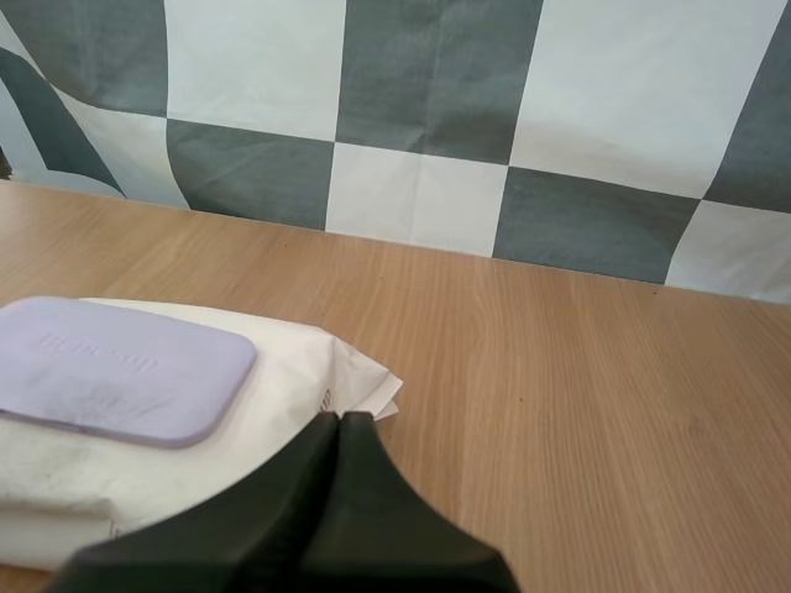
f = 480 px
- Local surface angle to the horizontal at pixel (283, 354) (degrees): 7
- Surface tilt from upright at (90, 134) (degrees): 3
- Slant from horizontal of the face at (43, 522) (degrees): 80
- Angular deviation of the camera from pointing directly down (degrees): 55
